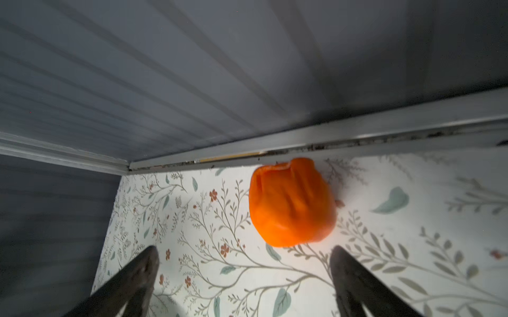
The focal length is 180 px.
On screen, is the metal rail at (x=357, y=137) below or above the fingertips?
above
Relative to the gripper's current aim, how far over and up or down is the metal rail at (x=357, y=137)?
right 118 mm, up 20 mm
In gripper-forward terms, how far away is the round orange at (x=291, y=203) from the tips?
about 36 mm
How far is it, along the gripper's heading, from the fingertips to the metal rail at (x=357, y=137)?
about 108 mm
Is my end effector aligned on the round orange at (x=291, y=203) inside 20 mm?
no
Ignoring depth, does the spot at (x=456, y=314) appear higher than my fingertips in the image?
no
